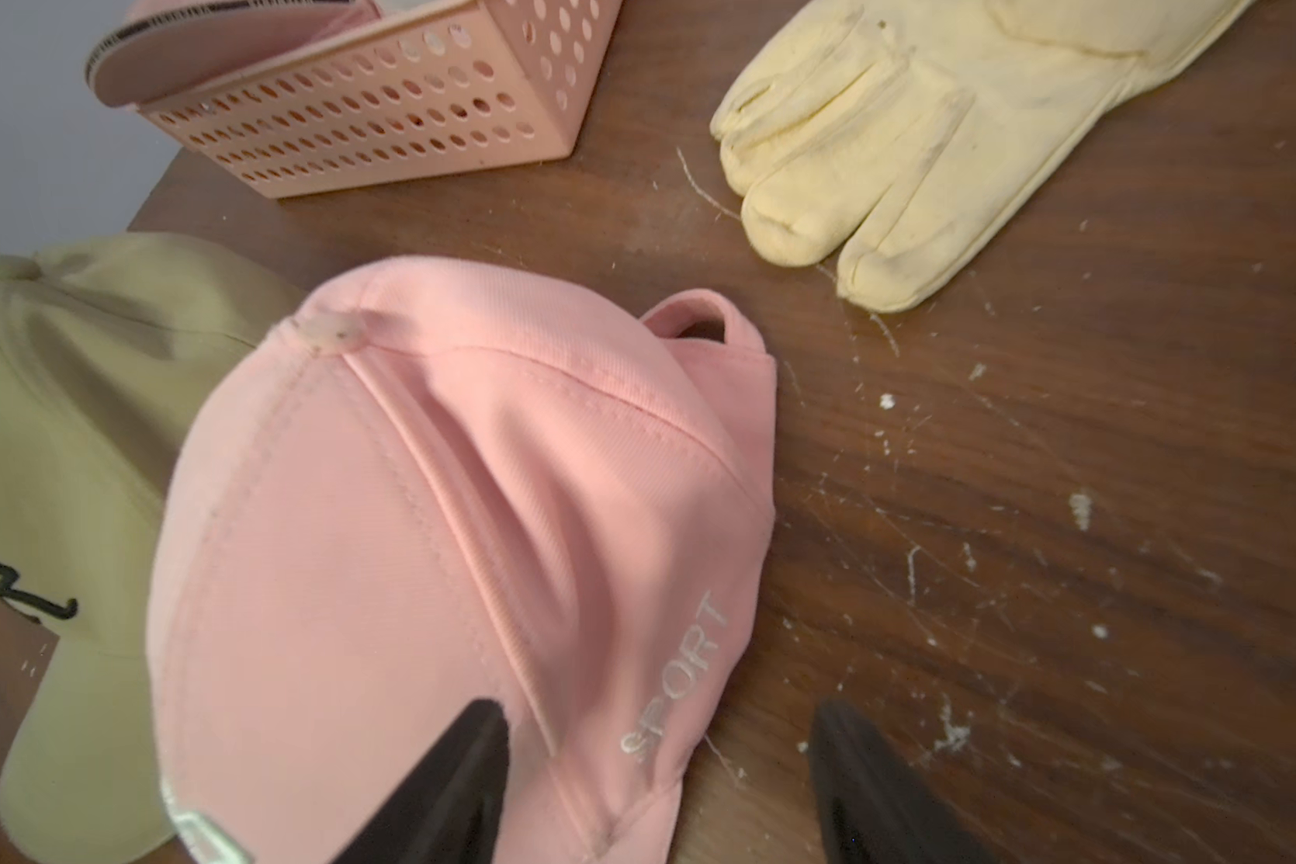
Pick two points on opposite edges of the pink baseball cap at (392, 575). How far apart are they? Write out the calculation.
True size ≈ 14.9 cm
Endpoints: (154, 571), (757, 582)
Size in the image = √((757 − 154)² + (582 − 571)²) = 603 px
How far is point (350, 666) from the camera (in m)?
0.106
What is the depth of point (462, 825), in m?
0.082
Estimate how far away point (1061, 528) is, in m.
0.145
